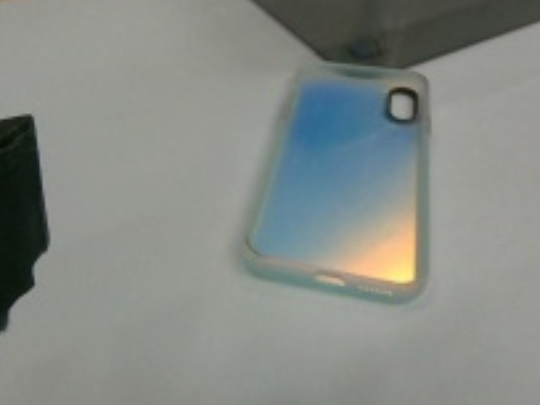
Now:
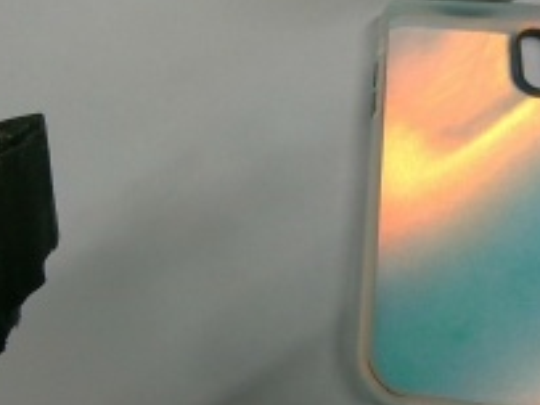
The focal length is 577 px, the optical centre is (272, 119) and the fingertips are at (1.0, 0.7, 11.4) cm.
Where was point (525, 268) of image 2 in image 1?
[368, 205]
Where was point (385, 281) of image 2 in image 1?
[269, 201]
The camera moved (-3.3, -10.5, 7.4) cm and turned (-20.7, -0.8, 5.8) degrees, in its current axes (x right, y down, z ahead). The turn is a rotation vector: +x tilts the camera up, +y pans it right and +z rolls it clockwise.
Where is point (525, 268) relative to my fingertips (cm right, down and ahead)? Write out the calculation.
Match in image 1: (368, 205)
Lens distortion: small
Without the rotation = (368, 205) rotated by (20.7, 0.8, -5.8) degrees = (375, -17)
Disparity in y = -17 - 268 = -285 px
Pixels from centre = -17 - 119 = -136 px
Depth = (focal length * move down - pixels from centre * move ahead) / disparity = (577 * (-10.5) - (-136) * 7.4) / (-285) = (-6058.5 - (-1006.4)) / (-285) = -5052.1 / (-285) = 17.7 cm
Right of the camera = (x - centre x) * depth / focal length = (525 - 272) * 17.7 / 577 = 7.8 cm
Down from the camera = (y - centre y) * depth / focal length = (268 - 119) * 17.7 / 577 = 4.6 cm
Offset = (right, down, depth) - fingertips = (7.8, 4.6, 17.7) - (1.0, 0.7, 11.4) = (6.8, 3.9, 6.3) cm
Between the fingers? no
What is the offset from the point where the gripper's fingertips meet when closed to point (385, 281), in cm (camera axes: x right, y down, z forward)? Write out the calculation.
Match in image 1: (269, 201)
Lens distortion: small
Without the rotation = (269, 201) rotated by (20.7, 0.8, -5.8) degrees = (275, -10)
Disparity in y = -10 - 281 = -291 px
Pixels from centre = -10 - 119 = -129 px
Depth = (focal length * move down - pixels from centre * move ahead) / disparity = (577 * (-10.5) - (-129) * 7.4) / (-291) = (-6058.5 - (-954.6)) / (-291) = -5103.9 / (-291) = 17.5 cm
Right of the camera = (x - centre x) * depth / focal length = (385 - 272) * 17.5 / 577 = 3.4 cm
Down from the camera = (y - centre y) * depth / focal length = (281 - 119) * 17.5 / 577 = 4.9 cm
Offset = (right, down, depth) - fingertips = (3.4, 4.9, 17.5) - (1.0, 0.7, 11.4) = (2.4, 4.2, 6.1) cm
Between the fingers? no
